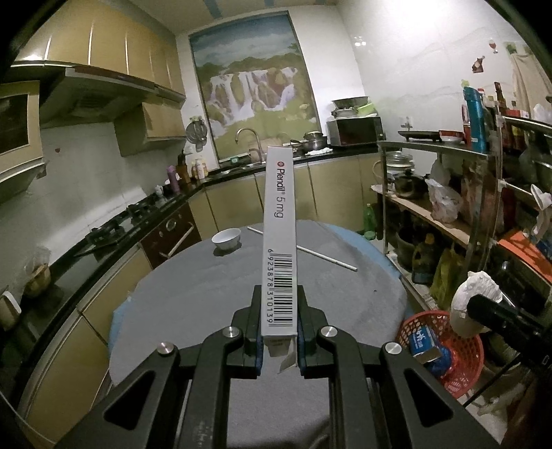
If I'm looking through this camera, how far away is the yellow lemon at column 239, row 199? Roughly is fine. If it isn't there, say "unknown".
unknown

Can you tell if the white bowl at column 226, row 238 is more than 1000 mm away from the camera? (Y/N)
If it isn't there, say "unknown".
N

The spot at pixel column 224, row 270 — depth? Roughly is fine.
Maybe 688 mm.

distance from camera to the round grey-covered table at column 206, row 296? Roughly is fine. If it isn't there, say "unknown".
Around 579 mm.

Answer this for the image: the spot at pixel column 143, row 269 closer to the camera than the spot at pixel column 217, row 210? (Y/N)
Y

